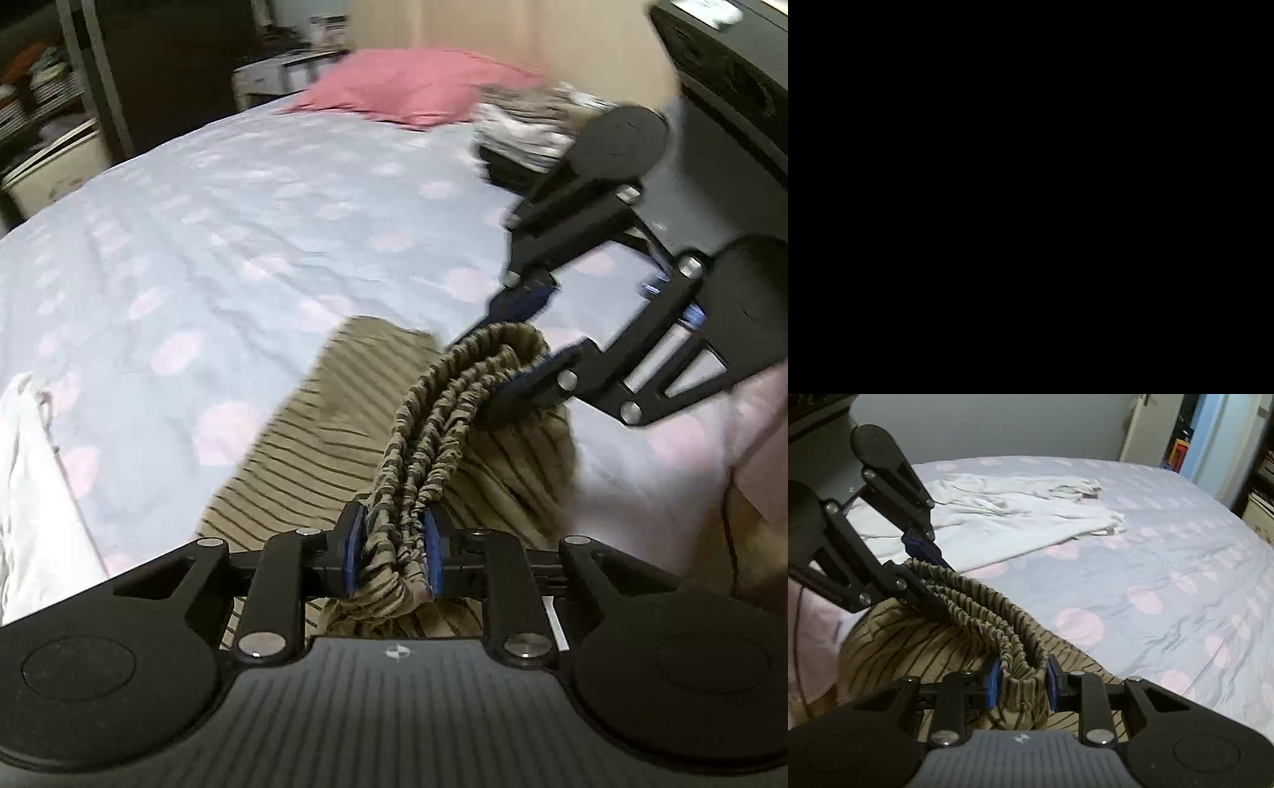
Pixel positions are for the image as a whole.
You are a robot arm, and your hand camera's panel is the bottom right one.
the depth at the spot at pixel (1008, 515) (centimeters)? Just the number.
50.5

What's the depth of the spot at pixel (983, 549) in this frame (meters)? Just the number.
0.442

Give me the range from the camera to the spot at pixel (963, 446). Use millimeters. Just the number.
1442

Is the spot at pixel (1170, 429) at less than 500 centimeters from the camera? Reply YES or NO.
YES.

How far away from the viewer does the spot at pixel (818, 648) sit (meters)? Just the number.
0.251

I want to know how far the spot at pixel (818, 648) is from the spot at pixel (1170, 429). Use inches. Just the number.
114.7

